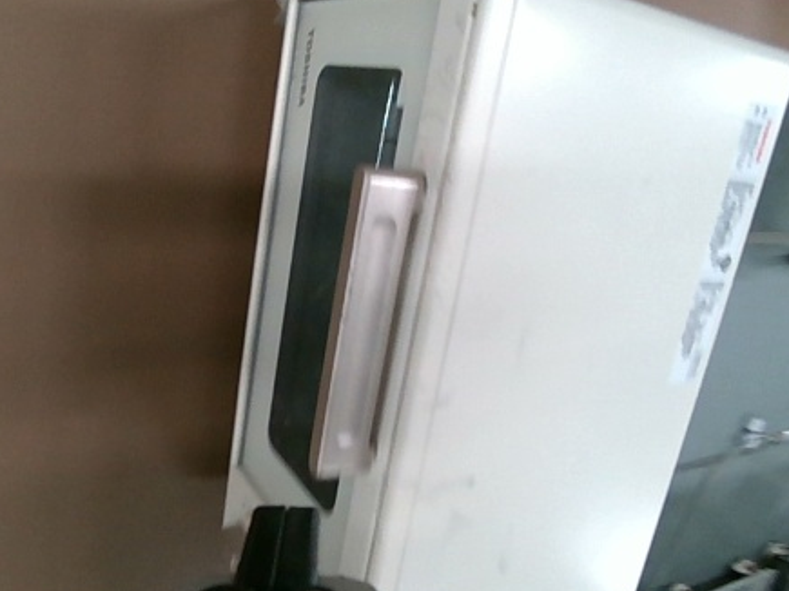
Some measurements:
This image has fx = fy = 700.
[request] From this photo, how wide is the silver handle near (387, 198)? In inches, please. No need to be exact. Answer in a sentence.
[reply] I'd estimate 1 inch.
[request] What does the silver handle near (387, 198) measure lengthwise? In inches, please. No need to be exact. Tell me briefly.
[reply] Roughly 5 inches.
